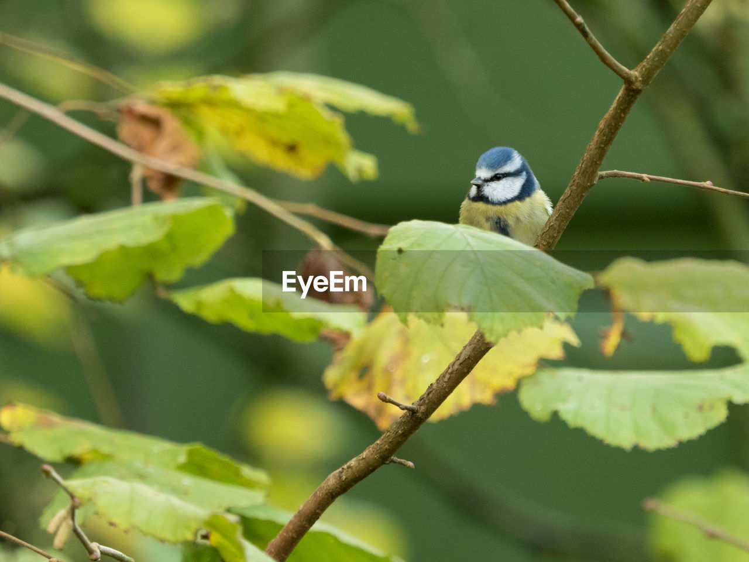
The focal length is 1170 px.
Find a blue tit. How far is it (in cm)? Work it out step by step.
Position in the image: (505, 197)
Opposite edges: (483, 154), (532, 245)
Size in the image = √((532 - 483)² + (245 - 154)²) = 103 px
True size ≈ 5.4 cm
Distance = focal length · true size / size in the image = 1170 · 5.4 / 103 = 61.3 cm
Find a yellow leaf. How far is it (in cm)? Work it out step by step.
Position in the image: (428, 358)
Opposite edges: (323, 376), (579, 342)
Size in the image = √((579 - 323)² + (376 - 342)²) = 258 px
True size ≈ 13.1 cm
Distance = focal length · true size / size in the image = 1170 · 13.1 / 258 = 59.4 cm
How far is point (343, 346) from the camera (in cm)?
62.7
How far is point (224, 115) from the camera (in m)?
0.688
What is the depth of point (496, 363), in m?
0.590
